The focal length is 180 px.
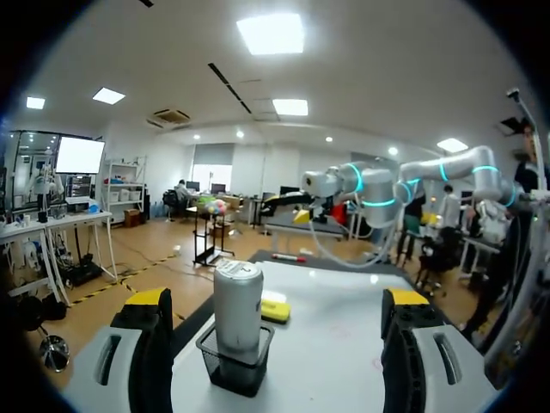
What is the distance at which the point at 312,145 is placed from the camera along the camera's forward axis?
4904mm

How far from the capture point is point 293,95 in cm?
252.4

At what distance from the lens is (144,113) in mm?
2726

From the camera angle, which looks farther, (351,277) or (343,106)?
(343,106)

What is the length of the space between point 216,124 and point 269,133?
1335 millimetres

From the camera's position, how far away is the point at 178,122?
361.8 centimetres

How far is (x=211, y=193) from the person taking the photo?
16.378 ft

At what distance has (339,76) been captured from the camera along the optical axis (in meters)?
1.785

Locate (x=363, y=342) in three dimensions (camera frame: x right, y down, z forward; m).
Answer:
(0.173, 0.265, 0.271)

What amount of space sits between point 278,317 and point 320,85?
2771 millimetres

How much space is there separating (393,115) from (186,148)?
564.4 centimetres

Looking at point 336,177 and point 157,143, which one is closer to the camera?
point 336,177

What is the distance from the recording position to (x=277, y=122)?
364.6 centimetres

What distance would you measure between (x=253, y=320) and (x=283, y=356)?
0.173m

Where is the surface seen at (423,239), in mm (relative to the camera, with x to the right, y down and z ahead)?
(1676, 311, 1617)

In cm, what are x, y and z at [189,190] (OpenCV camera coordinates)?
(-260.8, -64.8, 482.3)

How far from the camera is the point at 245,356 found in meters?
0.150

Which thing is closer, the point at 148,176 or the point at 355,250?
the point at 355,250

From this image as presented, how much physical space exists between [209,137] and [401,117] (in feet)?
15.640

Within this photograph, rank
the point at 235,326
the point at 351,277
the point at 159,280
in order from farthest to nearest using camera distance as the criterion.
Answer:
the point at 159,280
the point at 351,277
the point at 235,326

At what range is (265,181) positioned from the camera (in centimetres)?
503.3

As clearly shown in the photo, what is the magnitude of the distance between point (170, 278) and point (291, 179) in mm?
4035

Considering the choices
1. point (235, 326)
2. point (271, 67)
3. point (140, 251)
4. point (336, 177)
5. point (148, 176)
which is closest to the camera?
point (235, 326)
